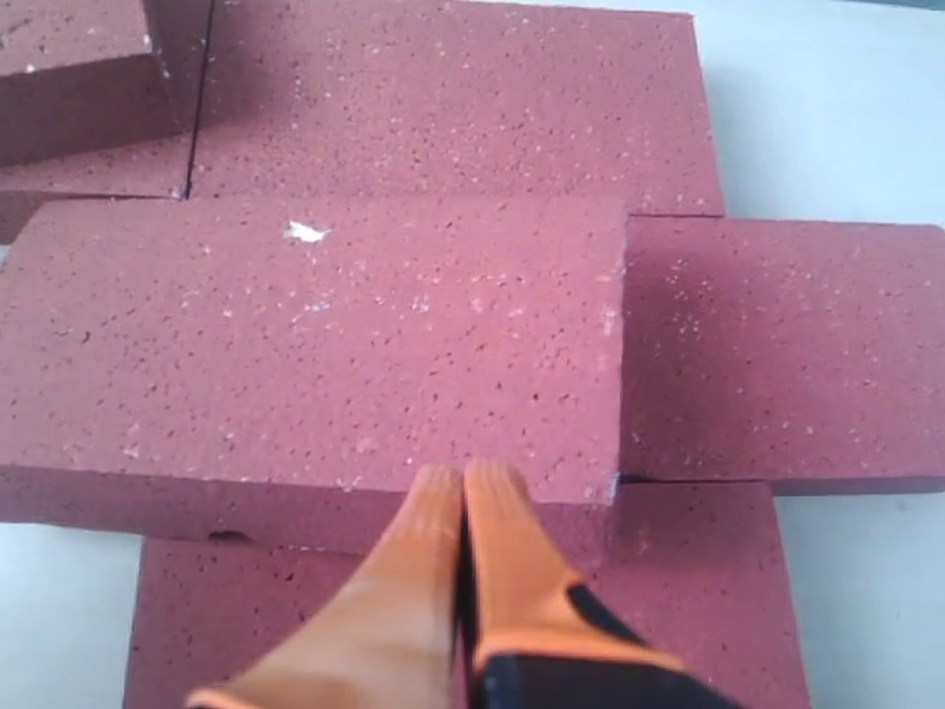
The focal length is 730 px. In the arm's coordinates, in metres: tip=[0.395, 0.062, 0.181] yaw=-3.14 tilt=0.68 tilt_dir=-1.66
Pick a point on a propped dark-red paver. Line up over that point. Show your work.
Propped dark-red paver: pixel (241, 365)
Spot straight below the gripper: (424, 541)
Error right in the image ≈ -0.062 m
Error up in the image ≈ 0.050 m
Image right, in the arm's axes = (cos(yaw), sin(yaw)) = (cos(-3.14), sin(-3.14)) = (-1.000, -0.002)
Image up, in the arm's axes = (-sin(yaw), cos(yaw)) = (0.002, -1.000)
Move = error right * image right + error up * image up = -0.062 * (-1.000, -0.002) + 0.050 * (0.002, -1.000) = (0.062, -0.050) m
Target = tip + move = (0.395, 0.062) + (0.062, -0.050) = (0.457, 0.012) m
Distance to move = sqrt(0.062^2 + (-0.050)^2) = 0.080 m
Lined up before the move (within 0.02 m)? 0.080 >= 0.02, so no
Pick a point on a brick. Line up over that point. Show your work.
Brick: pixel (372, 96)
Spot straight below the gripper: (424, 541)
Error right in the image ≈ -0.031 m
Error up in the image ≈ 0.196 m
Image right, in the arm's axes = (cos(yaw), sin(yaw)) = (cos(-3.14), sin(-3.14)) = (-1.000, -0.002)
Image up, in the arm's axes = (-sin(yaw), cos(yaw)) = (0.002, -1.000)
Move = error right * image right + error up * image up = -0.031 * (-1.000, -0.002) + 0.196 * (0.002, -1.000) = (0.031, -0.196) m
Target = tip + move = (0.395, 0.062) + (0.031, -0.196) = (0.426, -0.134) m
Distance to move = sqrt(0.031^2 + (-0.196)^2) = 0.198 m
Lined up before the move (within 0.02 m)? 0.198 >= 0.02, so no
